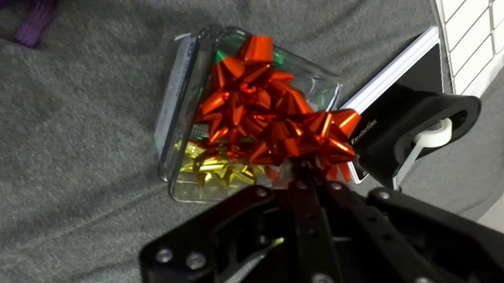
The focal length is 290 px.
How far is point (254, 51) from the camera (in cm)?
15.0
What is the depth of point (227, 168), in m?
0.174
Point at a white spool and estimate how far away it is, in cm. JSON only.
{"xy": [434, 136], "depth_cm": 34.8}
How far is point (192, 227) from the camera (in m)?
0.097
